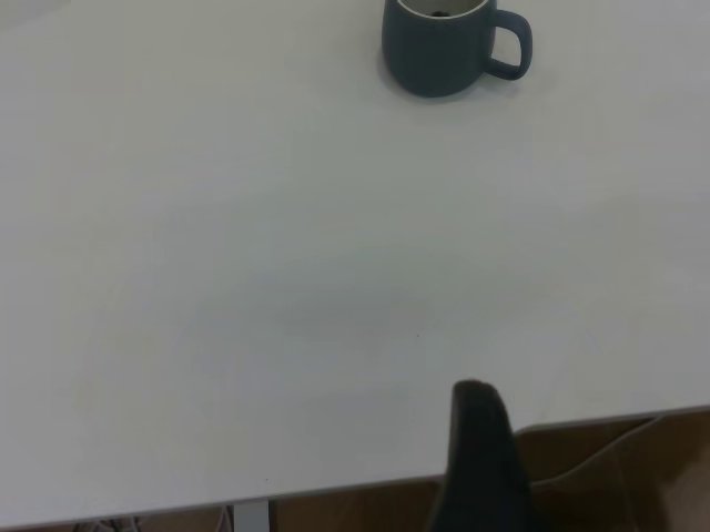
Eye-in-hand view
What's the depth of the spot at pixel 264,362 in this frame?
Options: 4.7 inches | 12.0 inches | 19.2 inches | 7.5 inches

19.2 inches

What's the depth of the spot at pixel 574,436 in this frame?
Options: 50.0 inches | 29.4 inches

50.0 inches

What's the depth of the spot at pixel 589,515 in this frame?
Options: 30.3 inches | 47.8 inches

47.8 inches

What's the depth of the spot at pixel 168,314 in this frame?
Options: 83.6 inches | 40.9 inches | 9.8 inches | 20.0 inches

20.0 inches

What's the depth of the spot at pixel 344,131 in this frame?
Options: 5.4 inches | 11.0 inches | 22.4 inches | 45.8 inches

22.4 inches

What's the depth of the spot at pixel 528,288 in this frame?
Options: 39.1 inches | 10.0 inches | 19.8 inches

19.8 inches

